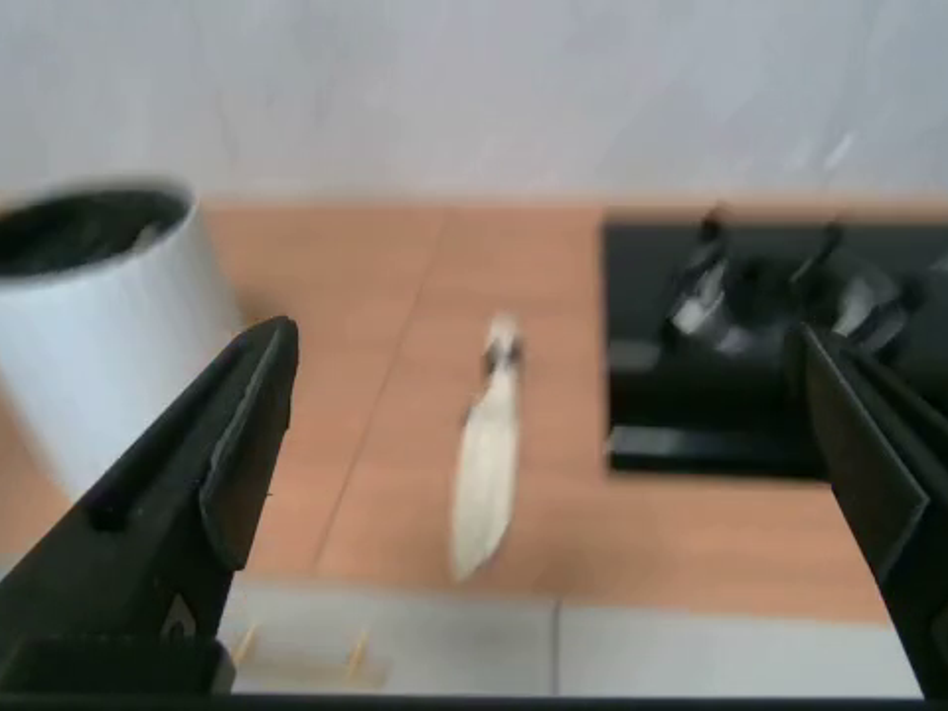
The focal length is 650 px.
**Question:** narrower than 20 millimeters, the knife? Yes or no?
**Answer:** no

**Question:** How far is the knife from where the picture was taken? Measure in millimeters. A rough figure will do. Just the number.
**Answer:** 480

